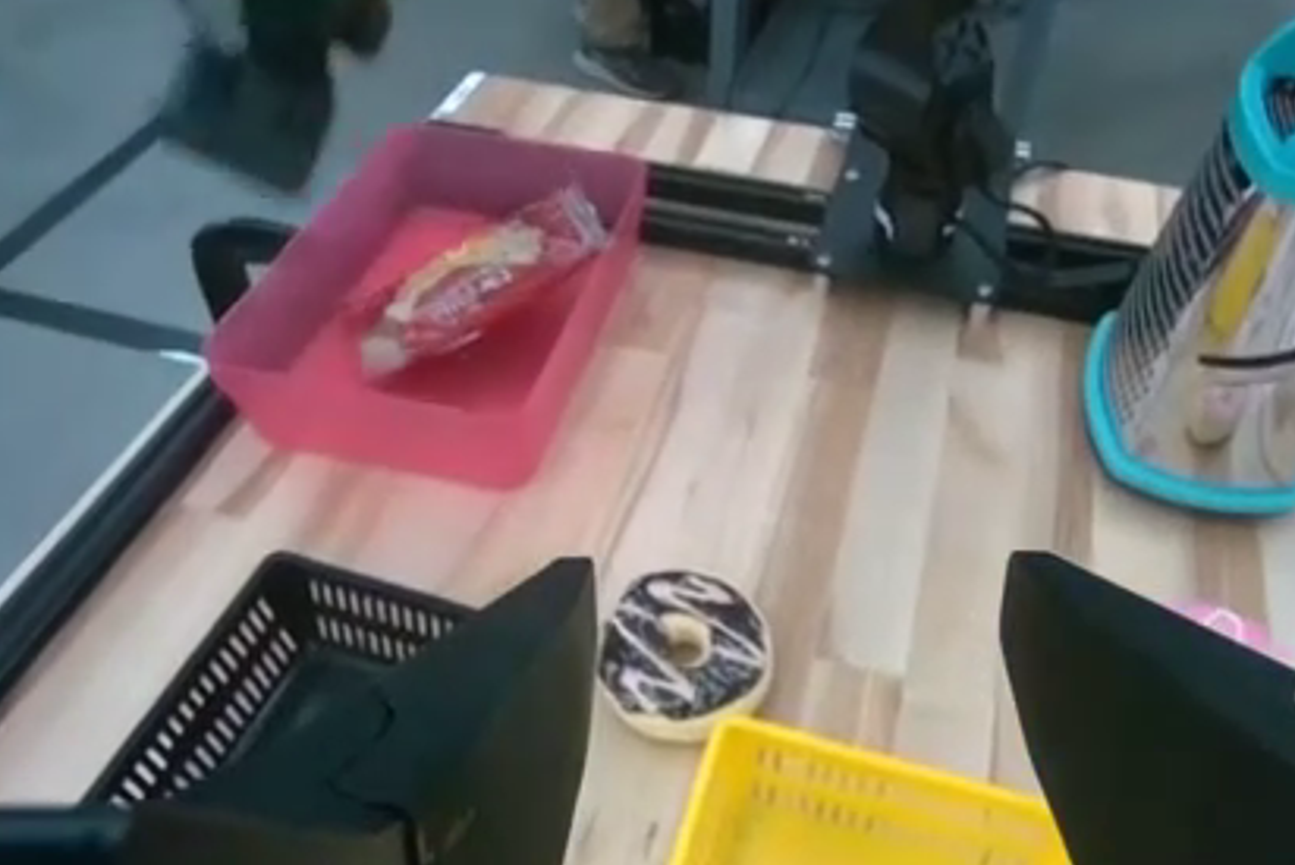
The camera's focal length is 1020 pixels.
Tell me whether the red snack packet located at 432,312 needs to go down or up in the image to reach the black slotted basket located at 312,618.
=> down
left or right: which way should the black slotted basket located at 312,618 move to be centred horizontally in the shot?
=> right
